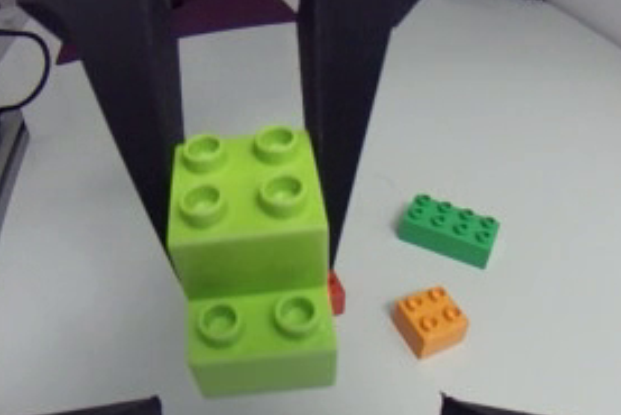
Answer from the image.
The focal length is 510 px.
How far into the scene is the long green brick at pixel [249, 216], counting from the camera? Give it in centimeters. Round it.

It's about 10cm away.

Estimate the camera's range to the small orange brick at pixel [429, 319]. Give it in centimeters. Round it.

The depth is 28cm.

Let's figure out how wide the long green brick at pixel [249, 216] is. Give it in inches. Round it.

My estimate is 1in.

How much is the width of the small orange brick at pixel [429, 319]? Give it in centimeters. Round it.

Approximately 3cm.

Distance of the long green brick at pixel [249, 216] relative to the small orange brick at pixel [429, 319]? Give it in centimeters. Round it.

roughly 20cm

